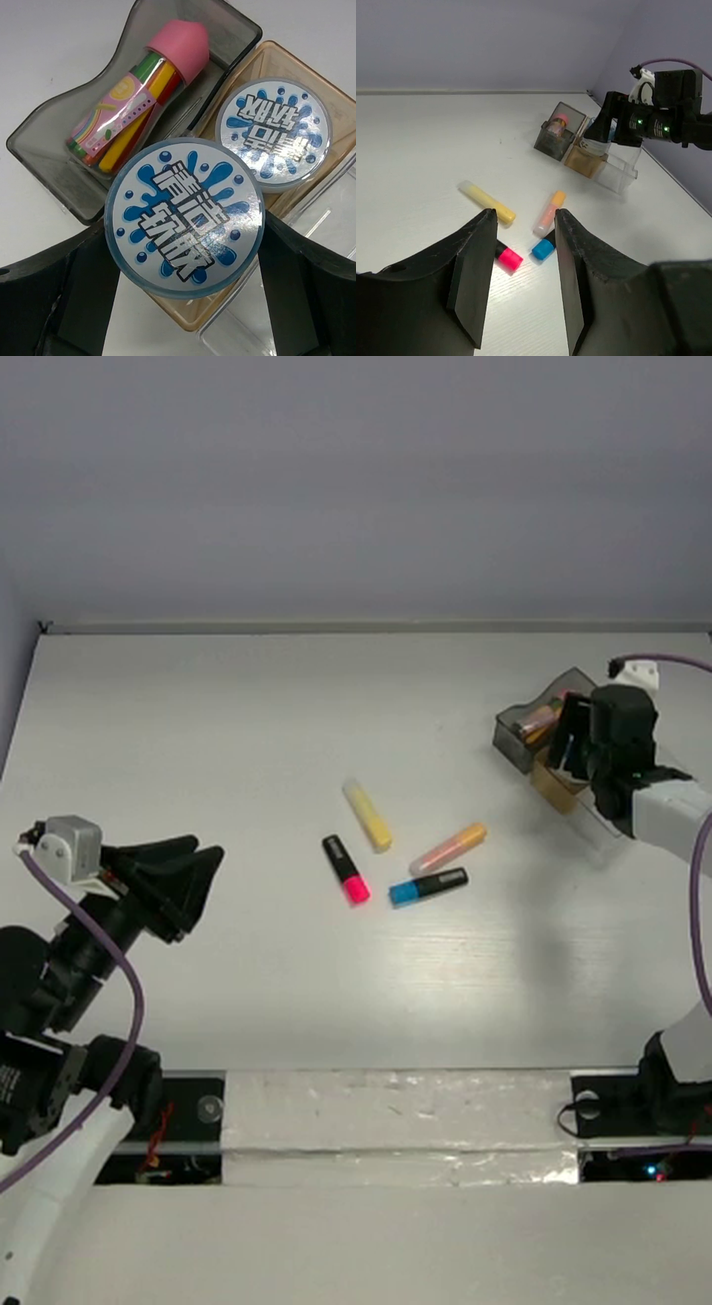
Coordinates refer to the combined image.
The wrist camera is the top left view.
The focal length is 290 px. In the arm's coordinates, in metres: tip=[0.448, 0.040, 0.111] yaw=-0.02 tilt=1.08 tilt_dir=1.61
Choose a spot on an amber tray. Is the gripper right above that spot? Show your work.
Amber tray: pixel (351, 119)
Spot straight below the gripper: (190, 218)
Gap right in the picture ~ 0.091 m
Gap up in the picture ~ 0.055 m
Picture right, in the arm's axes = (cos(yaw), sin(yaw)) = (cos(-0.02), sin(-0.02)) = (1.000, -0.020)
Picture up, in the arm's axes = (-sin(yaw), cos(yaw)) = (0.020, 1.000)
Move = gap right * picture right + gap up * picture up = 0.091 * (1.000, -0.020) + 0.055 * (0.020, 1.000) = (0.092, 0.053) m
Goal = tip + move = (0.448, 0.040) + (0.092, 0.053) = (0.540, 0.093) m
Distance to move = sqrt(0.092**2 + 0.053**2) = 0.106 m
Lined up (within 0.02 m)? 0.106 >= 0.02, so no
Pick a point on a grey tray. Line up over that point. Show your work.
Grey tray: pixel (37, 144)
Spot straight below the gripper: (190, 218)
Gap right in the picture ~ -0.103 m
Gap up in the picture ~ 0.050 m
Picture right, in the arm's axes = (cos(yaw), sin(yaw)) = (cos(-0.02), sin(-0.02)) = (1.000, -0.020)
Picture up, in the arm's axes = (-sin(yaw), cos(yaw)) = (0.020, 1.000)
Move = gap right * picture right + gap up * picture up = -0.103 * (1.000, -0.020) + 0.050 * (0.020, 1.000) = (-0.102, 0.052) m
Goal = tip + move = (0.448, 0.040) + (-0.102, 0.052) = (0.346, 0.092) m
Distance to move = sqrt((-0.102)**2 + 0.052**2) = 0.114 m
Lined up to begin with (within 0.02 m)? 0.114 >= 0.02, so no
